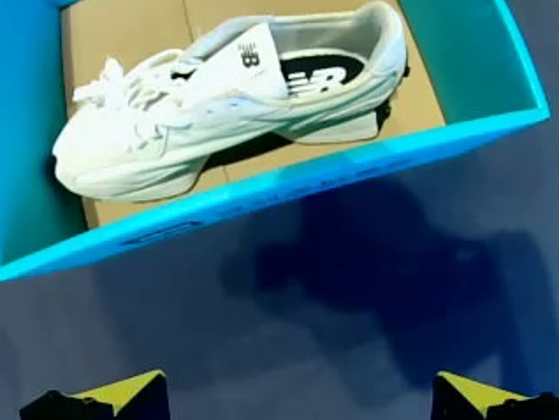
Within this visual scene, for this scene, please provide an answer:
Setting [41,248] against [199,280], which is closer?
[41,248]

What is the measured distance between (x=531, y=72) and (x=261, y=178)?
0.185 meters

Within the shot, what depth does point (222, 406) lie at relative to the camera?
31.7 centimetres

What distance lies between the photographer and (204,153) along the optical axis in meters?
0.252

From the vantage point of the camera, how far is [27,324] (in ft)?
1.063

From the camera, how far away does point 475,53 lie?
236mm

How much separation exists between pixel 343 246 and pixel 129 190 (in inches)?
7.39

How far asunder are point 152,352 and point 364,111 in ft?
0.939

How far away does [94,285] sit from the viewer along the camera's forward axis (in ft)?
1.062

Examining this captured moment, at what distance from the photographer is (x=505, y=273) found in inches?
12.45

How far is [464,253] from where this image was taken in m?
0.318

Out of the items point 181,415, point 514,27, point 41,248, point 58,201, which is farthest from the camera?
point 181,415

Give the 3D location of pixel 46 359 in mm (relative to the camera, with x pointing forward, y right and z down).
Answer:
(322, -258, 155)

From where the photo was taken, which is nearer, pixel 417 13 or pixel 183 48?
pixel 417 13

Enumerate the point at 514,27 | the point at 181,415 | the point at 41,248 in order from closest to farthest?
the point at 514,27, the point at 41,248, the point at 181,415

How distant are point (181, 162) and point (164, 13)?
0.623 ft

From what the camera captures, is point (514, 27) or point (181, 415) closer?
point (514, 27)

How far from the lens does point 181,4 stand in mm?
329

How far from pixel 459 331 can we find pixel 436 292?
0.049m

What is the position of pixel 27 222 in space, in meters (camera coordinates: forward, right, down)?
(0.231, -0.189, 0.005)

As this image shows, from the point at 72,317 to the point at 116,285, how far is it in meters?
0.066

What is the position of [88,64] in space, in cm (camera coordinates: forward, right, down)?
(32.8, -19.9, -15.5)

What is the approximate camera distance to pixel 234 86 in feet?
0.687
